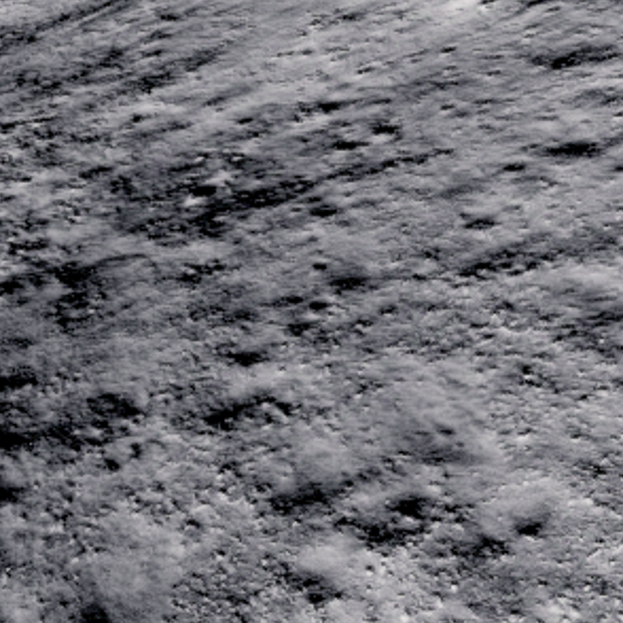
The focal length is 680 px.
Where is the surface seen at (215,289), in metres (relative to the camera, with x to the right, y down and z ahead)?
(-1.64, -0.40, 12.45)

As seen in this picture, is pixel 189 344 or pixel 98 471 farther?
pixel 189 344

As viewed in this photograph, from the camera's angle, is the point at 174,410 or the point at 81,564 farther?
the point at 174,410

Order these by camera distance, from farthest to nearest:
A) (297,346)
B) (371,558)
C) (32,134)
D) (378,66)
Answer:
(32,134)
(378,66)
(297,346)
(371,558)

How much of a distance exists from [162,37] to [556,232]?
24.6 meters

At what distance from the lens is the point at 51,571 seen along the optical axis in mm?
9157

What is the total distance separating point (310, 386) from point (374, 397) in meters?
1.08

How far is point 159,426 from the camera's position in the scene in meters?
10.3

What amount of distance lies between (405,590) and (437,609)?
400 mm

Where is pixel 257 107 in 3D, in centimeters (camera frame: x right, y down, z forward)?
(-133, -548, 1842)

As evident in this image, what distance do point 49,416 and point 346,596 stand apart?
6.83 metres

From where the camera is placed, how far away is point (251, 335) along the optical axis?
1091 cm

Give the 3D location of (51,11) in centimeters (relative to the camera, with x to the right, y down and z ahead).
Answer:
(-1816, -2151, 5123)

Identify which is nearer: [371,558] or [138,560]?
[371,558]

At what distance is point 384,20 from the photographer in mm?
18936

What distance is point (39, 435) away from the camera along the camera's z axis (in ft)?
37.9

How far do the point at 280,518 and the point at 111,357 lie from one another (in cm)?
554

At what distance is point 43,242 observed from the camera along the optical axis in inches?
696

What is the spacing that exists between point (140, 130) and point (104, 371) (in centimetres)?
1126

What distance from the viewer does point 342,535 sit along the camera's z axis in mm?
7436

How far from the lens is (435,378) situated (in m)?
8.43

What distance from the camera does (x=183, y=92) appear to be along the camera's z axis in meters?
22.3

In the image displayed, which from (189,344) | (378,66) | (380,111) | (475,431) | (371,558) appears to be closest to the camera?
(371,558)
